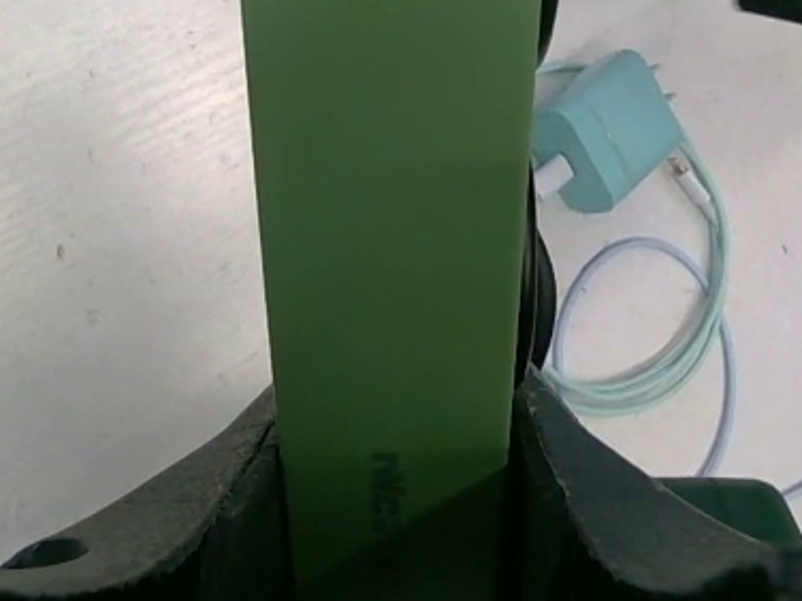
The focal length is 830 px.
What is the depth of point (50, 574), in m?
0.063
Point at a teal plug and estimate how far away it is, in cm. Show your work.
Location: (608, 131)
Endpoints: (563, 92), (641, 180)
Span in the image = √((641 - 563)² + (180 - 92)²) = 118 px
Actual span ≈ 4.2 cm
Distance from the camera = focal length × actual span / span in the image = 830 × 4.2 / 118 = 29.5 cm
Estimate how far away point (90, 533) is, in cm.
7.8
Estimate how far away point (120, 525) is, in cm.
8.0
